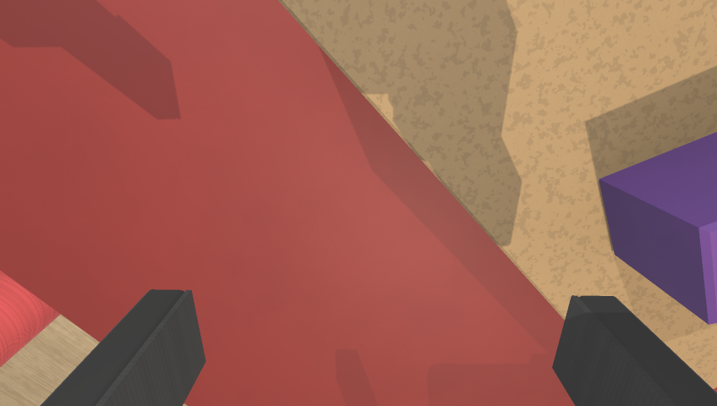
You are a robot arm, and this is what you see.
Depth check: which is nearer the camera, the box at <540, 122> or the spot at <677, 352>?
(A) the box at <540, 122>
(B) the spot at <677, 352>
A
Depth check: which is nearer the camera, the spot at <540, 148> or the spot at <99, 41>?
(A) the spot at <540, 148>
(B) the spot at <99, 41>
A
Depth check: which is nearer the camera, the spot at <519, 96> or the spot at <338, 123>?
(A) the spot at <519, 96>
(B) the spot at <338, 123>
A
